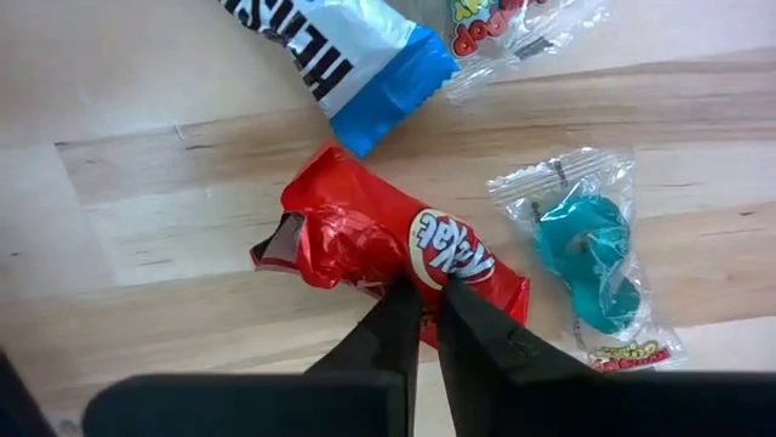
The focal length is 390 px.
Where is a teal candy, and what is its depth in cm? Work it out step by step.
Location: (583, 236)
Endpoints: (566, 282), (628, 242)
Apparent size = √((628 - 566)² + (282 - 242)²) = 74 px
Real size ≈ 2.0 cm
Depth = focal length · real size / apparent size = 390 · 2.0 / 74 = 10.5 cm
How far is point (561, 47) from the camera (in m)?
0.095
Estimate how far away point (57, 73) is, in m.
0.094
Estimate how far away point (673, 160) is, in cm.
10.7
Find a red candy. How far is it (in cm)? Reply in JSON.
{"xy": [359, 234], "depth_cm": 9.4}
